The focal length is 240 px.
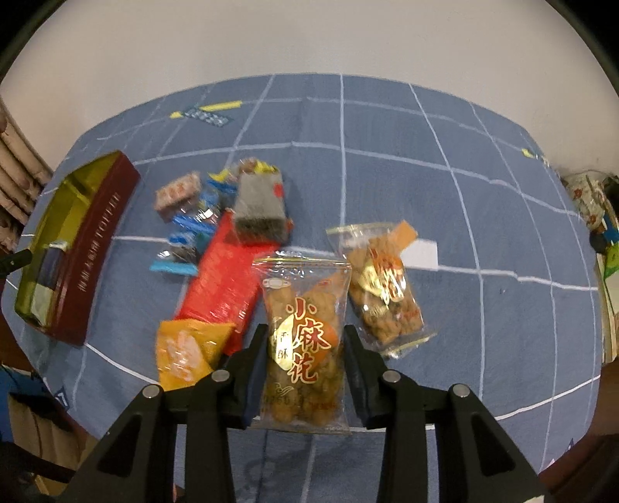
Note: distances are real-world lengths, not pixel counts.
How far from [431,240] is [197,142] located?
30.2cm

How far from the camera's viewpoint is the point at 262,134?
0.254m

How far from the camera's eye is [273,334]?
0.359 feet

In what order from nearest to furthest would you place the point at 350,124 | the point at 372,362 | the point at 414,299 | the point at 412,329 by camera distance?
1. the point at 372,362
2. the point at 412,329
3. the point at 414,299
4. the point at 350,124

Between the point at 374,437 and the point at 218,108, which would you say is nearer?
the point at 374,437

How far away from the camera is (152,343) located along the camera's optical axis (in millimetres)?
160

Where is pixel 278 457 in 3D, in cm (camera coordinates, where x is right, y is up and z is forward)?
(-1.8, -13.1, 12.4)

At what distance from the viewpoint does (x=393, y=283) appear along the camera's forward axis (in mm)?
151

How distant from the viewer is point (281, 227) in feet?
0.540

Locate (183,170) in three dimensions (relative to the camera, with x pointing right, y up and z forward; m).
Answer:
(-0.145, 0.116, 0.241)

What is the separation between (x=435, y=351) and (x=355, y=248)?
0.101 m

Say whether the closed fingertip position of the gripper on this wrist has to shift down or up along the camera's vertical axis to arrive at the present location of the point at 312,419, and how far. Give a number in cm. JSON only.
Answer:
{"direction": "down", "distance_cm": 3.4}

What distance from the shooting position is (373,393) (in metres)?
0.070

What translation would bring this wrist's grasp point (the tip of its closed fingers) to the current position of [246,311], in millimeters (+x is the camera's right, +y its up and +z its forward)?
(-42, 6, 30)

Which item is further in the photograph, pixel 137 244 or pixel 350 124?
pixel 350 124

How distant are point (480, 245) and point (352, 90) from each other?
0.301 m

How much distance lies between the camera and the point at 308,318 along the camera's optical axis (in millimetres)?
111

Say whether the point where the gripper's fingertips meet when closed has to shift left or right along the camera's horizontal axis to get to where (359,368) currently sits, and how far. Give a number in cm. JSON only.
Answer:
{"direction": "right", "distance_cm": 1.9}

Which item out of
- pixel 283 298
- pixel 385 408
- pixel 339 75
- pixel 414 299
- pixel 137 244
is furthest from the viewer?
pixel 339 75

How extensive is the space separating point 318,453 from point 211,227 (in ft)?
0.633

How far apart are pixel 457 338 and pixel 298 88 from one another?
39.8 centimetres

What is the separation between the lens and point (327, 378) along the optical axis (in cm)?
10.0

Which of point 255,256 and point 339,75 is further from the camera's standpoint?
point 339,75

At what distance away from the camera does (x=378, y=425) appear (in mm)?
63

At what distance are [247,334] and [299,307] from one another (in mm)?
65

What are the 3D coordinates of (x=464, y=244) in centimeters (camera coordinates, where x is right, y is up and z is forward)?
(14.5, 2.0, 17.9)

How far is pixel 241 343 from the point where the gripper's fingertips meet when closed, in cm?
5.5
